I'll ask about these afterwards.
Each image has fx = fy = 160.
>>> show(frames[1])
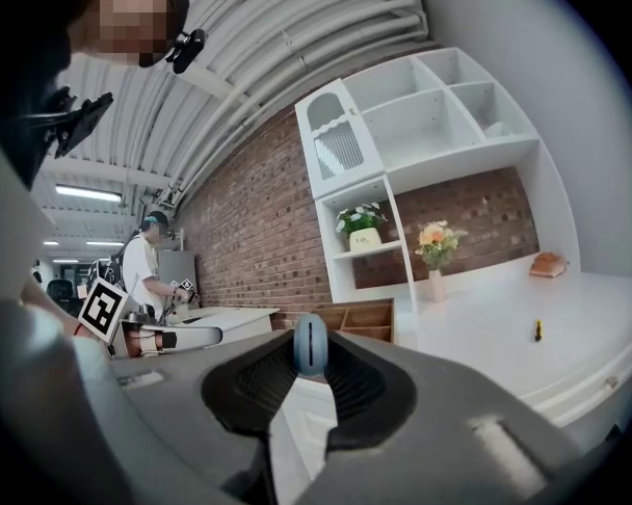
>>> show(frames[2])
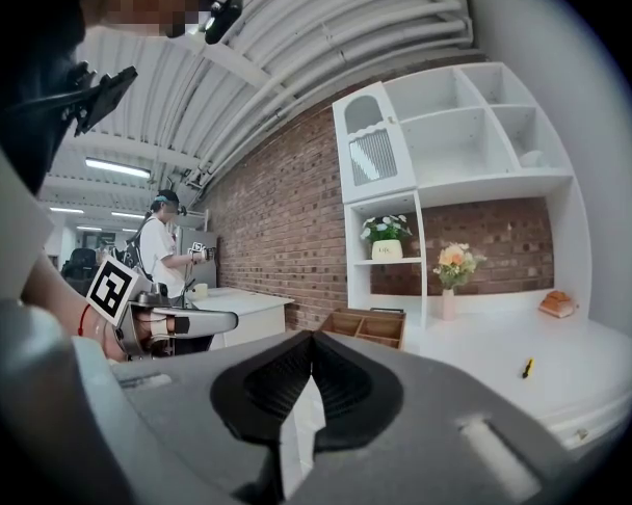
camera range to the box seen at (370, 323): 352 millimetres.
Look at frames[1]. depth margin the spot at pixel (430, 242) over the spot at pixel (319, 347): 365 millimetres.
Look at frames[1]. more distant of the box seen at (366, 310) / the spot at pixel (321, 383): The box seen at (366, 310).
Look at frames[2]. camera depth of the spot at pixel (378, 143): 560 millimetres.
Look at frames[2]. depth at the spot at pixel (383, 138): 548 millimetres.
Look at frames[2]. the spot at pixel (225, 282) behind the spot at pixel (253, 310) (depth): 1021 millimetres.
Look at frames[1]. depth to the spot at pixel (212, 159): 1533 millimetres.
